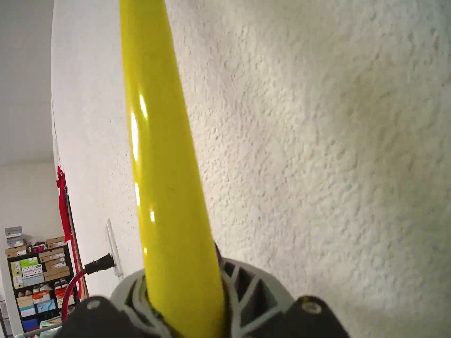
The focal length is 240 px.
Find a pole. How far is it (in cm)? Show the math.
Location: (159, 154)
Edges: (132, 163), (194, 150)
Apparent size = √((194 - 132)² + (163 - 150)²) = 63 px
Real size ≈ 2.2 cm
Depth = focal length · real size / apparent size = 240 · 2.2 / 63 = 8.4 cm
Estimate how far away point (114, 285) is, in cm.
54.7
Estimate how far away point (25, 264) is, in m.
2.596
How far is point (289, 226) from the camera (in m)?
0.121
